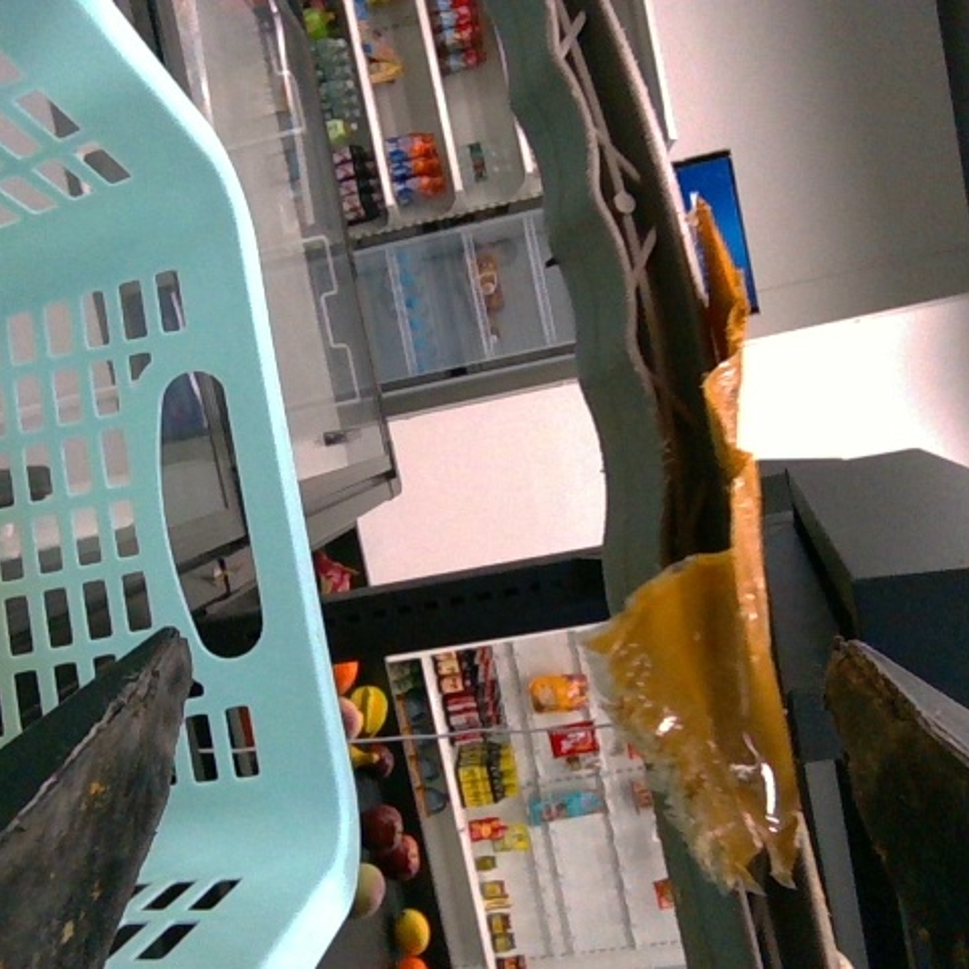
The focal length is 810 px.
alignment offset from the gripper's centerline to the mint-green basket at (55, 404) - 156 mm left, then 56 mm down
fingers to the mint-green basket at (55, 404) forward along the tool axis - 208 mm
